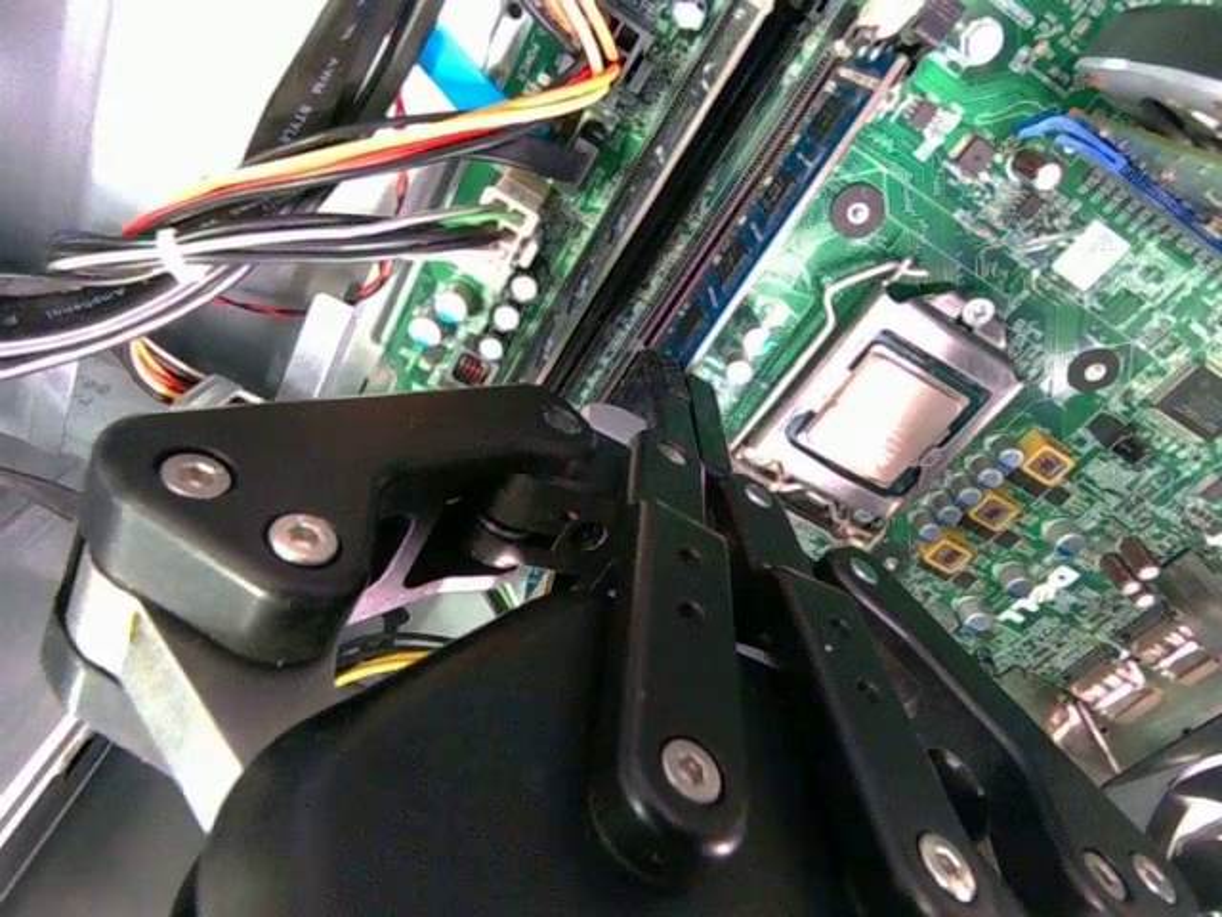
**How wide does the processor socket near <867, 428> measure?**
5.7 cm

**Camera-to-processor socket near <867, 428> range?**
19.3 cm

